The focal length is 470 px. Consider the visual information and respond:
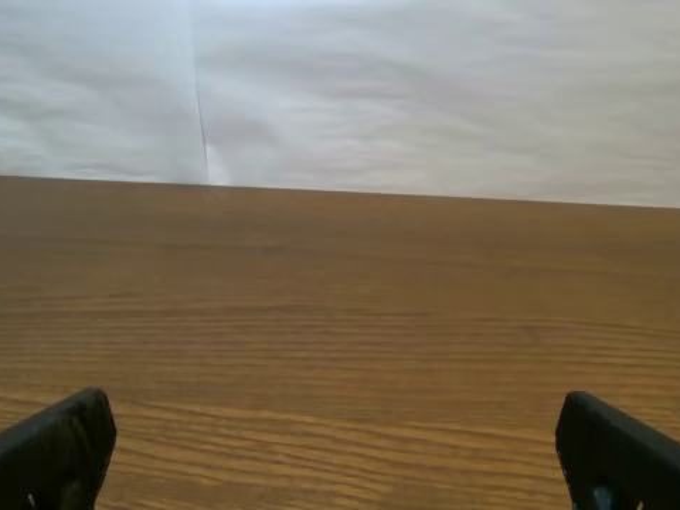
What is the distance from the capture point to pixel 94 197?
0.613 meters

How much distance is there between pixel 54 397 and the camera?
319mm

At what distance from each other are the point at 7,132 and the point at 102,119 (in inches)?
5.83

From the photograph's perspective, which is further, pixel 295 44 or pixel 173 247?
pixel 295 44

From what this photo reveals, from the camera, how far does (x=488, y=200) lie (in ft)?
2.070

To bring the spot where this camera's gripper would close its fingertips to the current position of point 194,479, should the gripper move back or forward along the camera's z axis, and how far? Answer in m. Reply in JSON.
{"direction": "forward", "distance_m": 0.169}

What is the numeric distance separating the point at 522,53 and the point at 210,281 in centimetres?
43.4

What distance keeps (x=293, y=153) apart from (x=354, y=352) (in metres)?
0.342

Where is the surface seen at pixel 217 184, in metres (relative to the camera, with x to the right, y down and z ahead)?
(-0.173, -0.099, 0.655)

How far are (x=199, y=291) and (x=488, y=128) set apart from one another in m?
0.404

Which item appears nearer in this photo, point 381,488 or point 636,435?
point 636,435

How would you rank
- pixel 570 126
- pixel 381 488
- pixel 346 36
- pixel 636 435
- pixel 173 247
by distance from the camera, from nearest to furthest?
1. pixel 636 435
2. pixel 381 488
3. pixel 173 247
4. pixel 346 36
5. pixel 570 126

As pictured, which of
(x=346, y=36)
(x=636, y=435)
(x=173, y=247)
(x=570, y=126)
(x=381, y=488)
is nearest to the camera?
(x=636, y=435)

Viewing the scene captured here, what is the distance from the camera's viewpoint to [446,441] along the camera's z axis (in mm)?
296

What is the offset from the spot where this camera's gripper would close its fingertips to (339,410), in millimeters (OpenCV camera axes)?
(0, 75, 218)

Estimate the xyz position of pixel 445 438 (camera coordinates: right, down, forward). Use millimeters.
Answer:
(68, 118, 298)

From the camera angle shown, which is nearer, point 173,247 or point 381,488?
point 381,488

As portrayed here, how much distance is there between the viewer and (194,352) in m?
0.364

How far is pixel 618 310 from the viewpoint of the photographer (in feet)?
1.386

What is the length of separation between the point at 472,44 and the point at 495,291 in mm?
293

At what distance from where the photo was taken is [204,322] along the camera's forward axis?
1.298ft

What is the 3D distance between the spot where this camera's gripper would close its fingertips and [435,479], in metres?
0.208

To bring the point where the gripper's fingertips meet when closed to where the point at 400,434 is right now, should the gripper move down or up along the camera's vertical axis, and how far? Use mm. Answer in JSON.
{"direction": "down", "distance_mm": 85}

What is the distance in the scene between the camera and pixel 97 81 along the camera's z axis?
0.595 meters

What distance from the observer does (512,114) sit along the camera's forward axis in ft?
1.891

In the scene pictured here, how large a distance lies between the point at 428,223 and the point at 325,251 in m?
0.144

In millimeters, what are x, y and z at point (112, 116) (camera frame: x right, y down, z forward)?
(-305, -185, 617)
